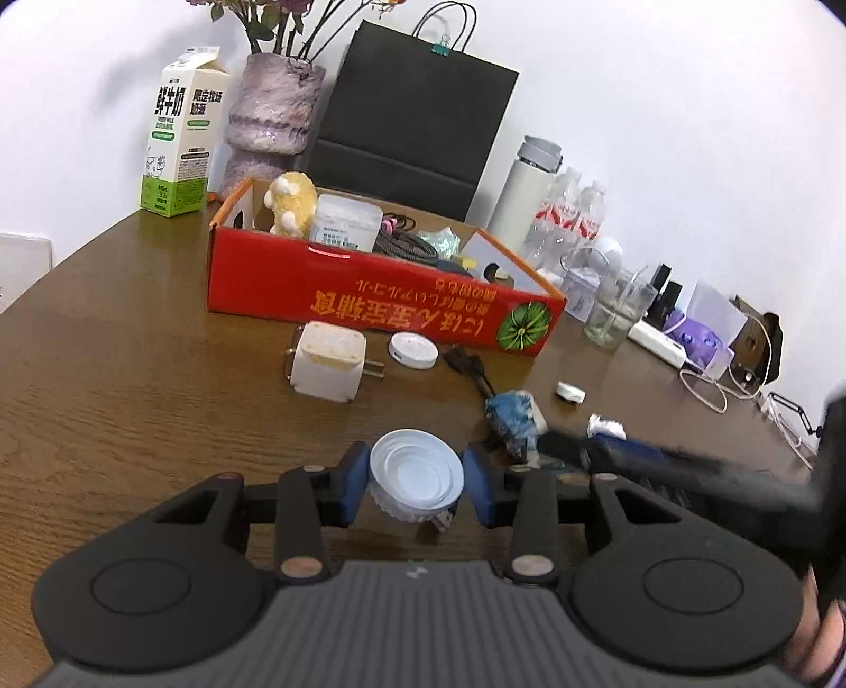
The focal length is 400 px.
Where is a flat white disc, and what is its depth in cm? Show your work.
Location: (414, 351)
Opposite edges: (388, 342), (437, 358)
Size in pixels = sqrt((437 - 388)^2 + (358 - 342)^2) = 52 px
True size ≈ 4.1 cm
Distance = focal length * true size / size in pixels = 400 * 4.1 / 52 = 31.5 cm
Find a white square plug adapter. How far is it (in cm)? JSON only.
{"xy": [328, 363], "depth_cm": 23.2}
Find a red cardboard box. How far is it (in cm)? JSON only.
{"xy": [370, 297], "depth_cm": 30.9}
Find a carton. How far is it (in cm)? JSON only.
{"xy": [183, 133], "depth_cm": 36.3}
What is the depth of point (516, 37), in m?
0.51
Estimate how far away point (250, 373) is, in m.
0.24
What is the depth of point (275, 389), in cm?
23.8
